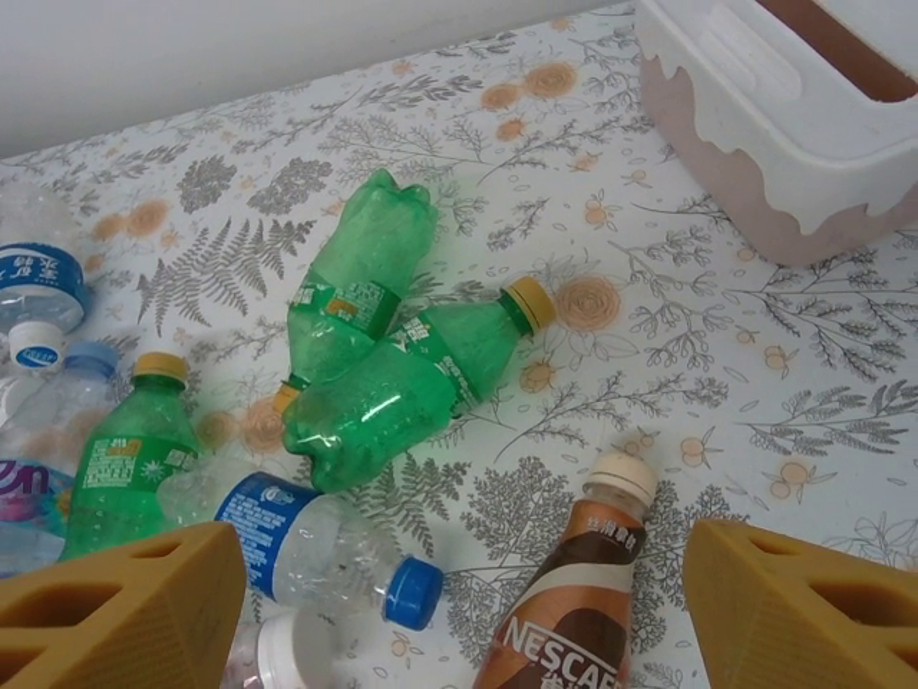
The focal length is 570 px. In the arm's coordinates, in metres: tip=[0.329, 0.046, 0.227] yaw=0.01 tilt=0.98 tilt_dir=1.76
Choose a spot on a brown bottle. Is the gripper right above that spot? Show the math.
Brown bottle: pixel (562, 635)
Where the gripper would land: (566, 606)
Error right in the picture ~ -0.002 m
Error up in the picture ~ -0.011 m
Picture right, in the arm's axes = (cos(yaw), sin(yaw)) = (cos(0.01), sin(0.01)) = (1.000, 0.010)
Picture up, in the arm's axes = (-sin(yaw), cos(yaw)) = (-0.010, 1.000)
Move = error right * picture right + error up * picture up = -0.002 * (1.000, 0.010) + (-0.011) * (-0.010, 1.000) = (-0.002, -0.011) m
Target = tip + move = (0.329, 0.046) + (-0.002, -0.011) = (0.327, 0.035) m
Distance to move = sqrt((-0.002)**2 + (-0.011)**2) = 0.011 m
Lined up (within 0.02 m)? 0.011 < 0.02, so yes
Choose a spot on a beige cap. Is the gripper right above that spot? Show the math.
Beige cap: pixel (617, 470)
Where the gripper would land: (566, 606)
Error right in the picture ~ 0.028 m
Error up in the picture ~ 0.060 m
Picture right, in the arm's axes = (cos(yaw), sin(yaw)) = (cos(0.01), sin(0.01)) = (1.000, 0.010)
Picture up, in the arm's axes = (-sin(yaw), cos(yaw)) = (-0.010, 1.000)
Move = error right * picture right + error up * picture up = 0.028 * (1.000, 0.010) + 0.060 * (-0.010, 1.000) = (0.027, 0.060) m
Target = tip + move = (0.329, 0.046) + (0.027, 0.060) = (0.356, 0.106) m
Distance to move = sqrt(0.027**2 + 0.060**2) = 0.066 m
Lined up (within 0.02 m)? 0.066 >= 0.02, so no
